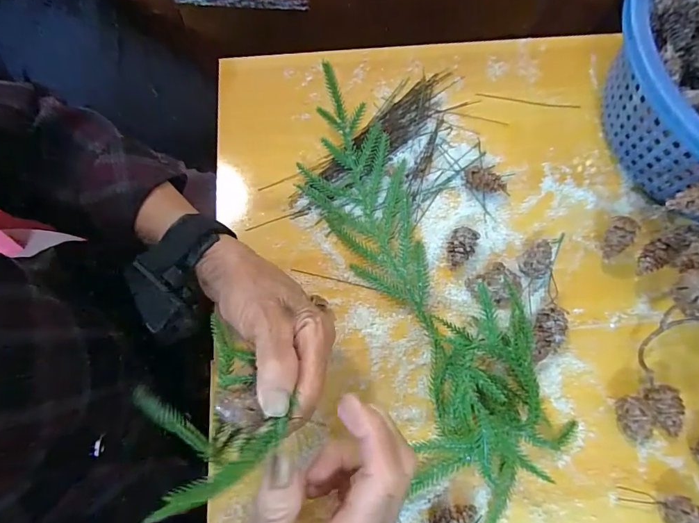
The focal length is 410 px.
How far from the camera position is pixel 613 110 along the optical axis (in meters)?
0.349

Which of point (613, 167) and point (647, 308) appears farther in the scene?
point (613, 167)

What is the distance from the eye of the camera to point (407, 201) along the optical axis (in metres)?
0.360

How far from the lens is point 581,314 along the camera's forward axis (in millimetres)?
335

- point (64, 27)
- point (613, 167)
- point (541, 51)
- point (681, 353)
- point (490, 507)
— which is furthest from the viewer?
point (64, 27)

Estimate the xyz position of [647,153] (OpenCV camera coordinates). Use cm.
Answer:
(23.9, -8.7, 32.7)

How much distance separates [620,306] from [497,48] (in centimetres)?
27.9

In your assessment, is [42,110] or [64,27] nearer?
[42,110]

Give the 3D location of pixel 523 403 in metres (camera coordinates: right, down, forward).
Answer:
(0.123, 0.100, 0.289)

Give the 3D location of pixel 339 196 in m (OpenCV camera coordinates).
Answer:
(-0.009, -0.057, 0.360)

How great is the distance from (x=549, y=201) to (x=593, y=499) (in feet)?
0.775

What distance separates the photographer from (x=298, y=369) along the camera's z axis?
23.7 centimetres

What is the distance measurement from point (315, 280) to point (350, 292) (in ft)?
0.100

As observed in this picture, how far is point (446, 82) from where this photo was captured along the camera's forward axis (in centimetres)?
40.2

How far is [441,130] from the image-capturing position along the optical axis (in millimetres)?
384

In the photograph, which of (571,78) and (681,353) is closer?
(681,353)

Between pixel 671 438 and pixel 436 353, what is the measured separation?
0.598ft

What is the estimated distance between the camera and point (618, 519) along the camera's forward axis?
0.290m

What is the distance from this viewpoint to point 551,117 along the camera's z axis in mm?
395

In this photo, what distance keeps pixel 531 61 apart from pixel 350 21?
0.336 m

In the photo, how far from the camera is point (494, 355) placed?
30.4 centimetres

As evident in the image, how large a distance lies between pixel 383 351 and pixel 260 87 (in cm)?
28.2

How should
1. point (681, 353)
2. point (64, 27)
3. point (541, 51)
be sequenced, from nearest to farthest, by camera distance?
1. point (681, 353)
2. point (541, 51)
3. point (64, 27)
